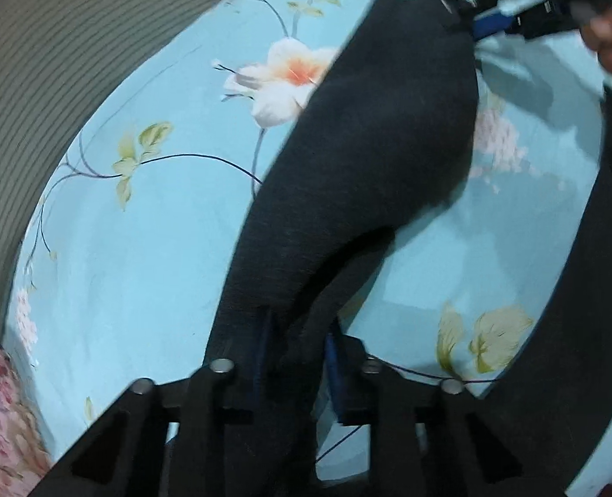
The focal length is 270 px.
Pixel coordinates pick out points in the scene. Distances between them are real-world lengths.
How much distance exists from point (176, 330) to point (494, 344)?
8.78 inches

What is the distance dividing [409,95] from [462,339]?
0.503 ft

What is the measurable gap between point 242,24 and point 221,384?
343 millimetres

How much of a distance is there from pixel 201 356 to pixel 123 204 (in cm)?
14.8

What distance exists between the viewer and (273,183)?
0.139 metres

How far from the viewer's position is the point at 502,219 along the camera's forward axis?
137 millimetres

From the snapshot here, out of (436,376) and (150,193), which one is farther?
(150,193)

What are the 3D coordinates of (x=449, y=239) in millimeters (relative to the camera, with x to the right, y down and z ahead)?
(87, -5, 147)

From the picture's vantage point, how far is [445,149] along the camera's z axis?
0.135 metres

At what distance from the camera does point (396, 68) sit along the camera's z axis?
0.151 m

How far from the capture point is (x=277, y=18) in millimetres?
227

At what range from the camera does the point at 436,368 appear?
13.5 cm

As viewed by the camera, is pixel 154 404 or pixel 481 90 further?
pixel 481 90

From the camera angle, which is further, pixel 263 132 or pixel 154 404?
pixel 263 132

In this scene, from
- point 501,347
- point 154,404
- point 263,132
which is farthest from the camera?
point 263,132

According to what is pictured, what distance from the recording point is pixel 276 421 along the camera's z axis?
0.112 meters

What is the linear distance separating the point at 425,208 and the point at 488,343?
94 millimetres

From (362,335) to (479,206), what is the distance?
0.108 m

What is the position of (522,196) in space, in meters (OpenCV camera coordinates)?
(0.145, -0.034, 0.133)

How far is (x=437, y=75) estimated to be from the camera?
14.3 cm

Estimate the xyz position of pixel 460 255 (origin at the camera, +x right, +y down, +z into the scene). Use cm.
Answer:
(9.4, 0.4, 14.4)

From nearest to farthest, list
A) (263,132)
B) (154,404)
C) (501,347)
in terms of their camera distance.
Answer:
(154,404) < (501,347) < (263,132)

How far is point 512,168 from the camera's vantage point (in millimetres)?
136
